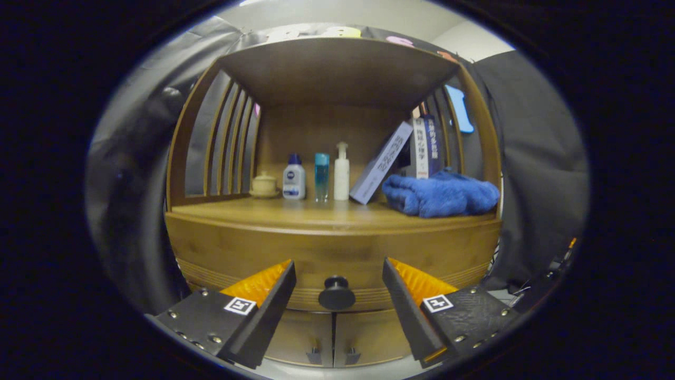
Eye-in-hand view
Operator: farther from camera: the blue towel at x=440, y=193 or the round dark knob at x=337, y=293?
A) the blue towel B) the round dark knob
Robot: A)
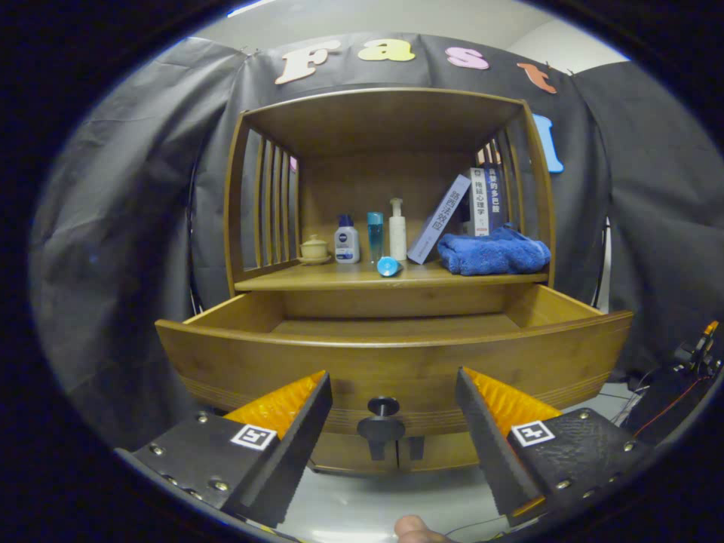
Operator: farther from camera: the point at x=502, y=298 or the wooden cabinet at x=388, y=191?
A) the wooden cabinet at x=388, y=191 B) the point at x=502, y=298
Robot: A)
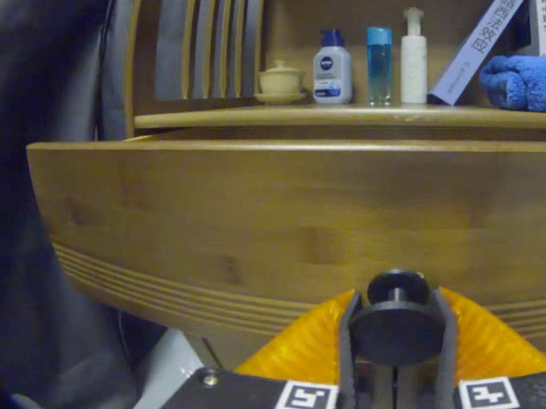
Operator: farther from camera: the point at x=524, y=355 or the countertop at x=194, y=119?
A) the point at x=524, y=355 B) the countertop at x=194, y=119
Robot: B)
